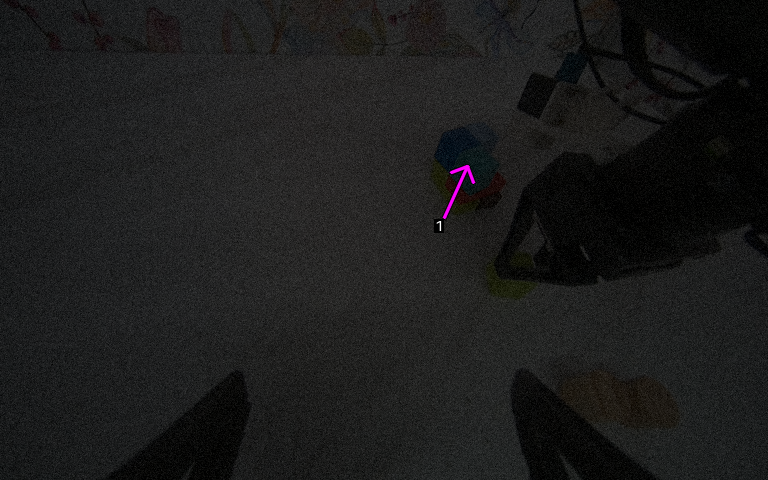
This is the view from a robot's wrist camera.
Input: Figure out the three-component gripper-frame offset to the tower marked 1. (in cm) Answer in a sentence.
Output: For the jaws to reach the tower marked 1, they need to travel 8.9 centimetres right, 2.3 centimetres up and 20.3 centimetres forward.
